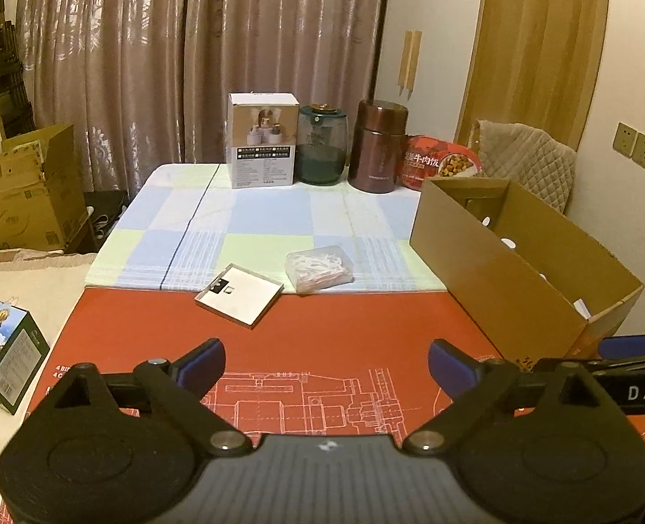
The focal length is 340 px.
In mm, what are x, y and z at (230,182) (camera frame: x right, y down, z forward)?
(-201, -173, 708)

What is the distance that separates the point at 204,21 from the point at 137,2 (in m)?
0.374

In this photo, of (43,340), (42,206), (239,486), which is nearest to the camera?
(239,486)

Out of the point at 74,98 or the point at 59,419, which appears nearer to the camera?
the point at 59,419

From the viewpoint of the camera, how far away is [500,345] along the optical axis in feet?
1.288

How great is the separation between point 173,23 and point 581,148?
1696 millimetres

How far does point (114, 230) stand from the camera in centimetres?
52.5

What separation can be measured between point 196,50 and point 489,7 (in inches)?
45.05

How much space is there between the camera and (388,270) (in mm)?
519

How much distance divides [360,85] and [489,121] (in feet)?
2.886

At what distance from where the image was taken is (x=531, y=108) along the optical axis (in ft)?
2.516

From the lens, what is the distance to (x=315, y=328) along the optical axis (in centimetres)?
41.5

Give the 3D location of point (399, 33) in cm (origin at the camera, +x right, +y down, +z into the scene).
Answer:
(29.9, -90.0, 109.7)

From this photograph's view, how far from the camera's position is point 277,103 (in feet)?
1.999

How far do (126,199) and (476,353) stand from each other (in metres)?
1.751

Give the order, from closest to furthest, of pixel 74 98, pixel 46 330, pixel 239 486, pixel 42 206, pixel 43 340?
pixel 239 486 → pixel 43 340 → pixel 46 330 → pixel 42 206 → pixel 74 98

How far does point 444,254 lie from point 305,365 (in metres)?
0.268

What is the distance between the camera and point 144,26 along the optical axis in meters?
1.107

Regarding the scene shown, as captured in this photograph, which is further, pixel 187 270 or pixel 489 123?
pixel 489 123

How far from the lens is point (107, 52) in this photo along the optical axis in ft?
3.706

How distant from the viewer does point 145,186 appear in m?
0.662

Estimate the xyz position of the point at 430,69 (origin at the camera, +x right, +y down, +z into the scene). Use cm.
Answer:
(33.7, -60.3, 90.1)
